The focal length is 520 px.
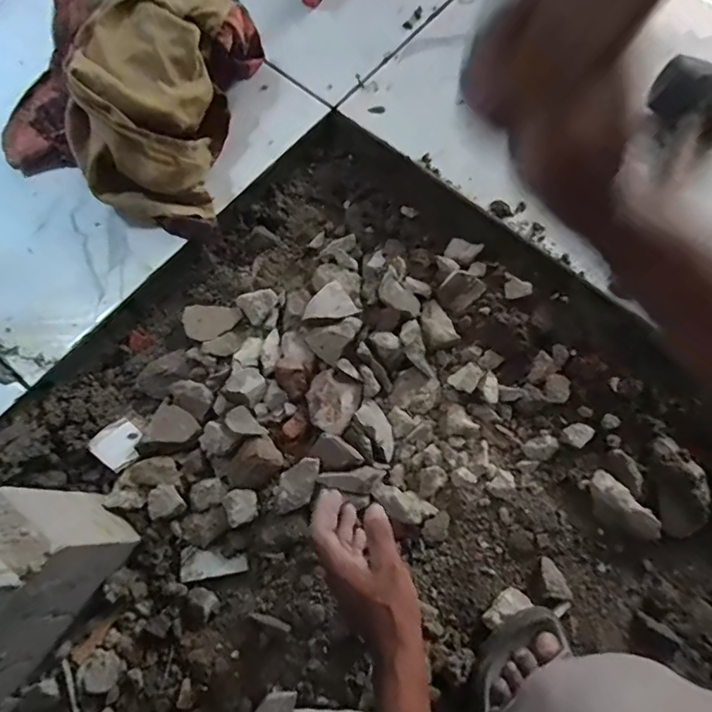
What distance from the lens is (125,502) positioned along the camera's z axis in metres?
0.57

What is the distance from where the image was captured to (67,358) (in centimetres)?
61.0

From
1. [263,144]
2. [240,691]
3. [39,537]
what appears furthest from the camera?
[263,144]

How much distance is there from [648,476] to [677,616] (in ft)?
0.48

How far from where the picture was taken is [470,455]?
59.9 centimetres

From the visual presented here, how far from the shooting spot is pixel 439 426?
597mm

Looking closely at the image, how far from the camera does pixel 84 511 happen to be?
523 millimetres

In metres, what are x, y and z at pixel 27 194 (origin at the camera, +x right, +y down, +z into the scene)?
(-0.409, -0.201, 0.654)

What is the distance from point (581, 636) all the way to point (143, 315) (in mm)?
612

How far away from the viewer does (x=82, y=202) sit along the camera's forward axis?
2.115ft

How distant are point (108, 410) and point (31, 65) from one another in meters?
0.49

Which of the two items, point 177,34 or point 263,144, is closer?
point 177,34

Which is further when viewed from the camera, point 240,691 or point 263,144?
point 263,144

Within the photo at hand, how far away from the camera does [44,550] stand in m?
0.41

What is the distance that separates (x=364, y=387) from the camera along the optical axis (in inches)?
24.06

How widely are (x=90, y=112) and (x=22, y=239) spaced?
182 mm

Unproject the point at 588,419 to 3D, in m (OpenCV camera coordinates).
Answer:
(0.276, 0.076, 0.614)

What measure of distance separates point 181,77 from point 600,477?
0.65m

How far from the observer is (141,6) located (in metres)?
0.57

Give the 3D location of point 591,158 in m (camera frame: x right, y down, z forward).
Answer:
(0.104, -0.087, 0.230)

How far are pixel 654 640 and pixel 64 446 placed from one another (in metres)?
0.67

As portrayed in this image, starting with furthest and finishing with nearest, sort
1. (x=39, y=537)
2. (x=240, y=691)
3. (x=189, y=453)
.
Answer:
(x=189, y=453) → (x=240, y=691) → (x=39, y=537)

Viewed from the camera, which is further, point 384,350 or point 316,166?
point 316,166
